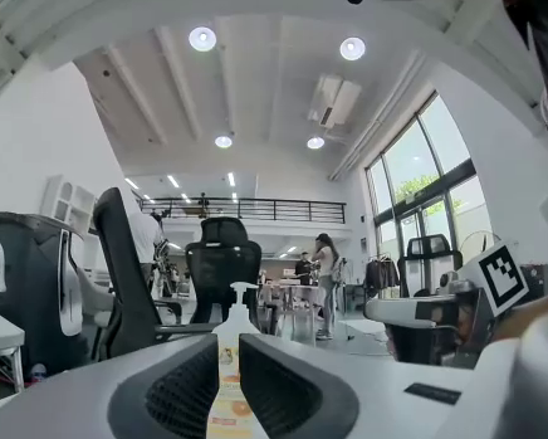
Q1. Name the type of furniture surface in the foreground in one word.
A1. Table

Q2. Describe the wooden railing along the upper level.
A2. The railing along the upper level is black and looks like metal, not wood.

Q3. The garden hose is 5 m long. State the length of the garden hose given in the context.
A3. 5 m

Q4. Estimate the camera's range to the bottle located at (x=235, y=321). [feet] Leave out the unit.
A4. 1.0

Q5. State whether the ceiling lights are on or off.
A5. They are on.

